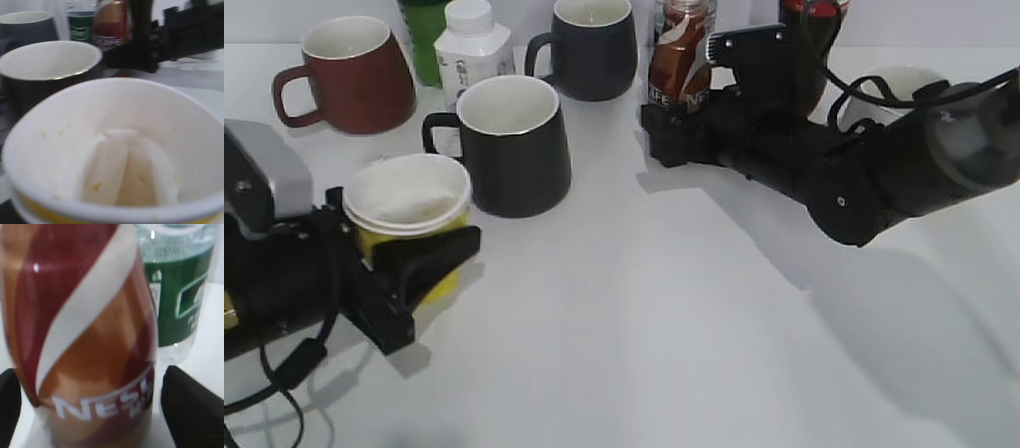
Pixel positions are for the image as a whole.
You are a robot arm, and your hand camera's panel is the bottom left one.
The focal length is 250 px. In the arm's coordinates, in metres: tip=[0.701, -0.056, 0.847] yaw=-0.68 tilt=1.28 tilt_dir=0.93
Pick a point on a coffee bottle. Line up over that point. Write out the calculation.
Coffee bottle: at (83, 339)
Where the gripper would land: (99, 423)
Offset right in the picture ≈ 0.004 m
Offset up in the picture ≈ -0.020 m, ignoring height (the point only appears above the landing spot because of the viewpoint)
Picture right, in the arm's axes = (cos(yaw), sin(yaw)) = (cos(-0.68), sin(-0.68)) = (0.778, -0.629)
Picture up, in the arm's axes = (-sin(yaw), cos(yaw)) = (0.629, 0.778)
Move = offset right * picture right + offset up * picture up = 0.004 * (0.778, -0.629) + (-0.020) * (0.629, 0.778) = (-0.009, -0.018) m
New position = tip + move = (0.701, -0.056) + (-0.009, -0.018) = (0.692, -0.074) m
Distance to move = sqrt((-0.009)^2 + (-0.018)^2) = 0.02012 m
Lined up before moving (within 0.02 m)? 0.02012 >= 0.02, so no
